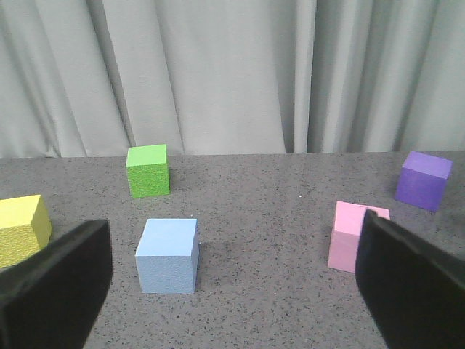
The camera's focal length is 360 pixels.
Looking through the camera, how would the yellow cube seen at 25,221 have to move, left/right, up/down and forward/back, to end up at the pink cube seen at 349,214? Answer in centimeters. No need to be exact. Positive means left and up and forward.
[-39, 1, 0]

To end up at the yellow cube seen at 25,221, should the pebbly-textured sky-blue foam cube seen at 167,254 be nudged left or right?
left

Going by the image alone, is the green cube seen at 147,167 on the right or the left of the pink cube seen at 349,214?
left

